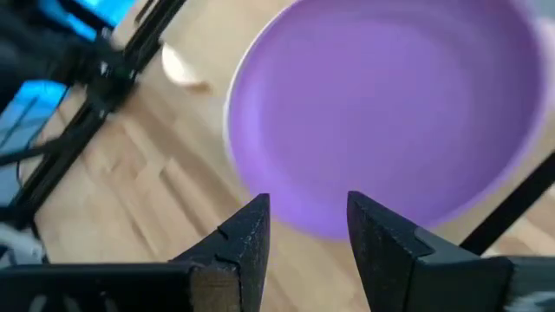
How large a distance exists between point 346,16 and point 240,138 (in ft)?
0.414

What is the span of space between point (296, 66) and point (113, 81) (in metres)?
0.515

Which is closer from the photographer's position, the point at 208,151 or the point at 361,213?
the point at 361,213

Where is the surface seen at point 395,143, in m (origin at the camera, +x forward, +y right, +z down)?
(0.188, 0.075, -0.009)

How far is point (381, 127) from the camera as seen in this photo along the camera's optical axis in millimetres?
195

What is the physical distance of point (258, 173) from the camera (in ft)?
0.669

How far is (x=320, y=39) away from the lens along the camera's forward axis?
225 millimetres

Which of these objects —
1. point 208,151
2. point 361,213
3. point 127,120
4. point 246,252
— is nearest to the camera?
point 246,252

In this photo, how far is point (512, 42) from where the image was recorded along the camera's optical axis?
161 mm

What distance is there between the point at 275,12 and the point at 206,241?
0.288 meters

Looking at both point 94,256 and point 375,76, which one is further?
point 94,256

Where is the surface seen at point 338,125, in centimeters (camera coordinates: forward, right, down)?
(20.9, 4.1, -2.3)

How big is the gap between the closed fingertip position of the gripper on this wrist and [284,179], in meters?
0.094

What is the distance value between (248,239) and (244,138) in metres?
0.154

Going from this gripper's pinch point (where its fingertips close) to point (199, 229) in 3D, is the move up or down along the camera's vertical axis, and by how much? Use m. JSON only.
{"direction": "down", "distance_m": 0.099}

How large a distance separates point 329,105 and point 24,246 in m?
0.748

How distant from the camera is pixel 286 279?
378 mm

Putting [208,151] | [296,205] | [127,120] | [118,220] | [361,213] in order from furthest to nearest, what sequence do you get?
[127,120] > [118,220] > [208,151] > [296,205] > [361,213]

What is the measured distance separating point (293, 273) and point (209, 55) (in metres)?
0.296

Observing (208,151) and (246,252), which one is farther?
(208,151)

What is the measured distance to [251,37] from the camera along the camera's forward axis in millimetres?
304

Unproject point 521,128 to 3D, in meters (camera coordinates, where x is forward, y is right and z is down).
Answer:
(0.150, 0.129, -0.015)

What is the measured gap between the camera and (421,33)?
195 millimetres

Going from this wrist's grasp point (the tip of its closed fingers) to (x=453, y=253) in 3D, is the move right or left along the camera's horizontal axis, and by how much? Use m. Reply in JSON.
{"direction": "right", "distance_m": 0.027}

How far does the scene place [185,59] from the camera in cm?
34.1

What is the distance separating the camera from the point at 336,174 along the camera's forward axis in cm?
19.6

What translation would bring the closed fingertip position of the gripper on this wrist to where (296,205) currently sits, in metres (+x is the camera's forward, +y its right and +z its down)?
(0.078, -0.002, 0.014)
